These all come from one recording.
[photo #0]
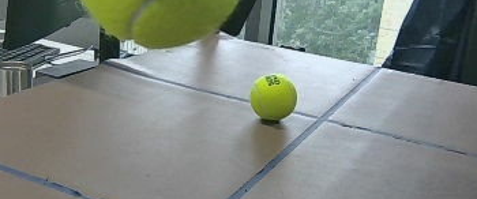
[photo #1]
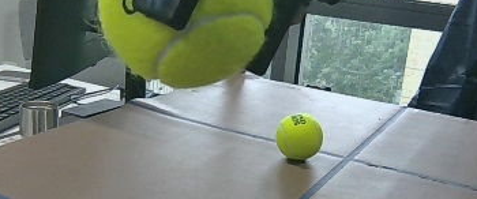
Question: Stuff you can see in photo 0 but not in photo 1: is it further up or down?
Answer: down

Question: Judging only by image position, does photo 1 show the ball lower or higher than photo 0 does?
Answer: lower

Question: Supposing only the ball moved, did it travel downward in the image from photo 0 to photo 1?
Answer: yes

